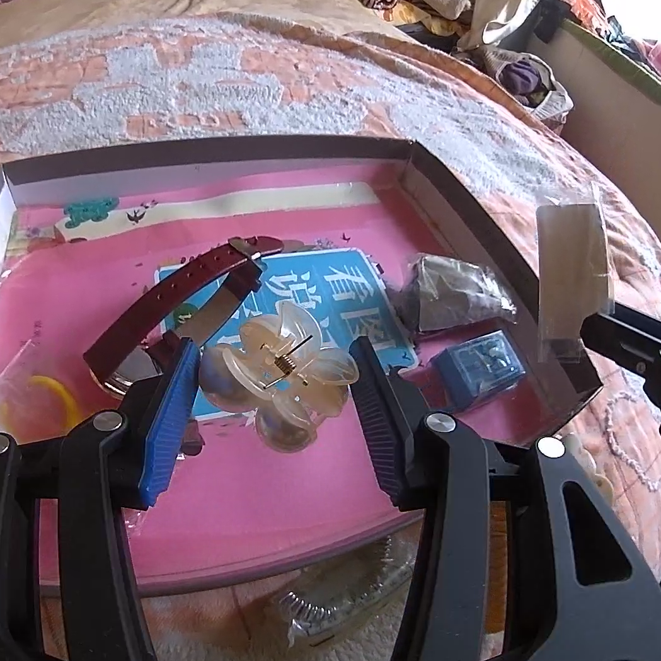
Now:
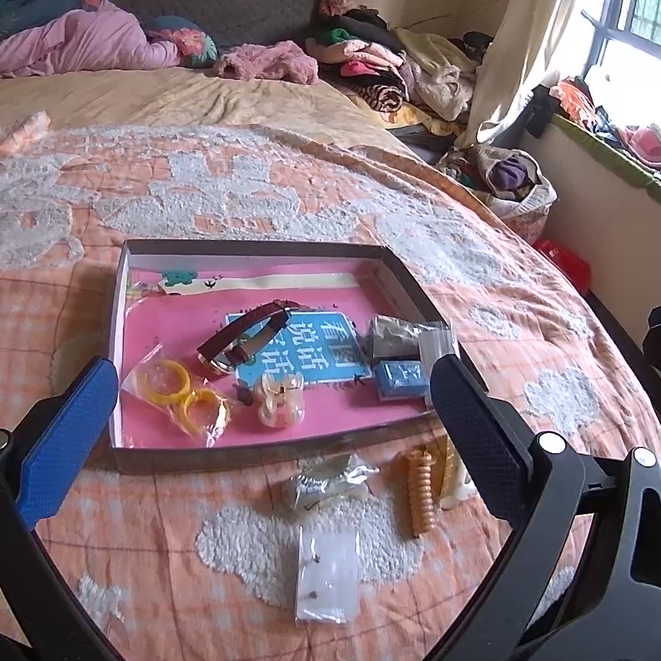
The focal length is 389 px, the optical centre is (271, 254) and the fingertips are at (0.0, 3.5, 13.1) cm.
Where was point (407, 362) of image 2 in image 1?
[484, 337]
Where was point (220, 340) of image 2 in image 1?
[132, 327]
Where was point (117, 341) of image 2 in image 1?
out of view
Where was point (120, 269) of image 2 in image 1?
out of view
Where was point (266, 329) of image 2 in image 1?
[223, 295]
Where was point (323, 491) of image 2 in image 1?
[339, 624]
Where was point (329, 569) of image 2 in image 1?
out of view
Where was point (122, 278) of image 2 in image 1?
out of view
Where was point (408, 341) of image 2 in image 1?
[477, 300]
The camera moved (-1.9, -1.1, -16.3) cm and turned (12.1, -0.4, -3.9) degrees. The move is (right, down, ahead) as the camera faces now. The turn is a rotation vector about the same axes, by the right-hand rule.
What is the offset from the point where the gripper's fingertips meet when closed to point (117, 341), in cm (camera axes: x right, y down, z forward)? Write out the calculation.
Same point in image 1: out of view, so can't triangulate
Depth by eye ≈ 28.4 cm
Right of the camera ≈ -12.1 cm
Down from the camera ≈ 6.9 cm
Offset = (right, down, depth) - fingertips = (-12.1, 6.9, 28.4) - (0.0, 3.5, 13.1) = (-12.1, 3.4, 15.3) cm
Would the fingertips close on that exact spot? no
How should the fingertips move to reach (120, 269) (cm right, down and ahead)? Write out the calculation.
Same point in image 1: out of view, so can't triangulate
Depth by eye ≈ 33.6 cm
Right of the camera ≈ -13.8 cm
Down from the camera ≈ 1.3 cm
Offset = (right, down, depth) - fingertips = (-13.8, 1.3, 33.6) - (0.0, 3.5, 13.1) = (-13.8, -2.2, 20.5) cm
Would the fingertips close on that exact spot? no
